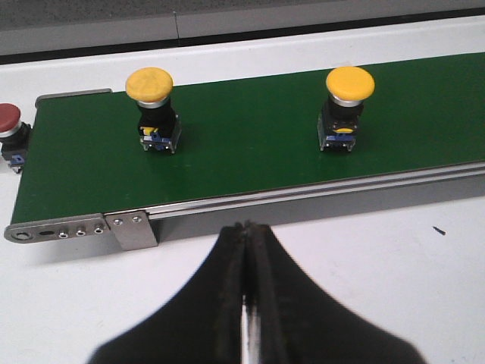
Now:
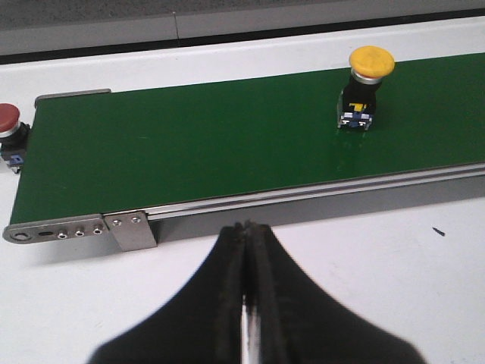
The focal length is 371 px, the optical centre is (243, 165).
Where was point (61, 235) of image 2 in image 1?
[62, 234]
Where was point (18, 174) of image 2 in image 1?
[19, 173]
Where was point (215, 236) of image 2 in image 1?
[215, 235]
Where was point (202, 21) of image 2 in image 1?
[202, 21]
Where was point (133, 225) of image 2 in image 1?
[134, 225]
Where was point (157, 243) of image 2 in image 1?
[158, 242]
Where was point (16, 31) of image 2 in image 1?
[16, 31]
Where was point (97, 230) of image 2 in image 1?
[98, 230]
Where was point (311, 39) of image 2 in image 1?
[311, 39]
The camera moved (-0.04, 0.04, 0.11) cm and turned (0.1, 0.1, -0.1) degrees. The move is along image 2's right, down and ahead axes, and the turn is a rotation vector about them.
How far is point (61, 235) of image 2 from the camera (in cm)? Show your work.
In image 1: (62, 234)
Lens distortion: small
With the camera's turn undone = (62, 234) rotated by (-0.1, -0.1, 0.1) degrees = (61, 234)
Disparity in y = 234 - 235 = -1 px, too small to triangulate
Depth ≈ 31.6 cm
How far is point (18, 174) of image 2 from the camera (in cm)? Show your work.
In image 1: (19, 173)
Lens distortion: small
With the camera's turn undone = (19, 173) rotated by (-0.1, -0.1, 0.1) degrees = (18, 173)
Disparity in y = 173 - 174 = -1 px, too small to triangulate
Depth ≈ 42.3 cm
